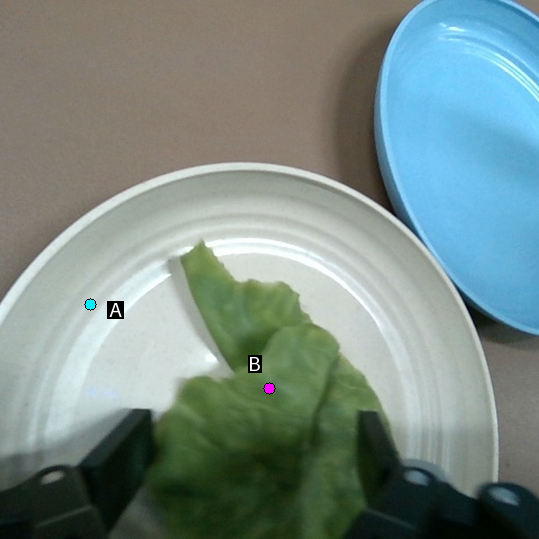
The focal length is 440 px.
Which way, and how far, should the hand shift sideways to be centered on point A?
54 millimeters left
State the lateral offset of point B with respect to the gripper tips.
6 millimeters right
